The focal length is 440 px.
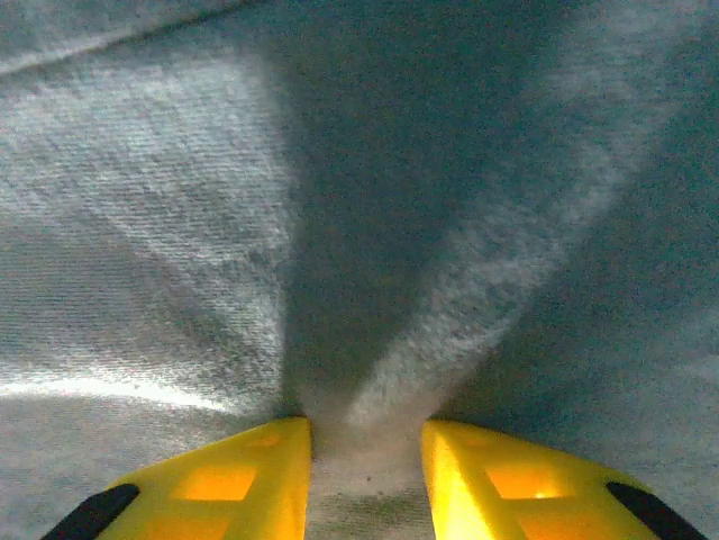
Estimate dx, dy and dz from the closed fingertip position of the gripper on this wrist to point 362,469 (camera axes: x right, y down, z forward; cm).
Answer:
(-0.1, 0.9, 0.5)

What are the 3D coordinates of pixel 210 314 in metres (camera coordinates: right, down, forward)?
(-0.026, 0.007, 0.077)

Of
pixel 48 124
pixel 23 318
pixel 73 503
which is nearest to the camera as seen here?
pixel 48 124

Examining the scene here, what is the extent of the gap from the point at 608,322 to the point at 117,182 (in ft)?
0.259

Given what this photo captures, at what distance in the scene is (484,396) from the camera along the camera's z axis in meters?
0.082

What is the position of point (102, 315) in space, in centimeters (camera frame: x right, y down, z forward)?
(-4.7, 0.7, 7.9)

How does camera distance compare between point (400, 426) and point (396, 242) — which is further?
point (400, 426)

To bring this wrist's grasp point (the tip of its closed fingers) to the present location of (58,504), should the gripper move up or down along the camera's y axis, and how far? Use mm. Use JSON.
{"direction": "down", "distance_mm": 29}

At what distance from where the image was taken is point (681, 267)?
64 millimetres

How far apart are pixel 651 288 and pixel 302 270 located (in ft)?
0.177

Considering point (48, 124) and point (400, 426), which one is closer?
point (48, 124)

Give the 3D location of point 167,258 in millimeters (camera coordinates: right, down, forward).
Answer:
(-31, -3, 71)

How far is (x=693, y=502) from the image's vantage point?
9.4cm

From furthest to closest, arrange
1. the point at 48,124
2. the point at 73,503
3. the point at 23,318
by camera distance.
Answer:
the point at 73,503 → the point at 23,318 → the point at 48,124

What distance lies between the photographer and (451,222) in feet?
0.207

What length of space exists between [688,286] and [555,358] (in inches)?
0.89

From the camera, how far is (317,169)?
0.198 feet

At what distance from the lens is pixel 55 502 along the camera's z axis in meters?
0.119

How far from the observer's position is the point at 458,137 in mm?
56

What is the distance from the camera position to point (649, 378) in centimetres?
7.6

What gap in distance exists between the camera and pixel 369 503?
106 millimetres

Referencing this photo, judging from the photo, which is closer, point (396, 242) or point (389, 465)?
point (396, 242)

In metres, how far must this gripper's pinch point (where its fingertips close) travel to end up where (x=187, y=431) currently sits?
0.040

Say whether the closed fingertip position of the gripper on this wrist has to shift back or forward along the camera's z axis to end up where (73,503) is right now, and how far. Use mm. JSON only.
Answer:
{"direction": "forward", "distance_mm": 26}

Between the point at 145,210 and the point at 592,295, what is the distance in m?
0.070
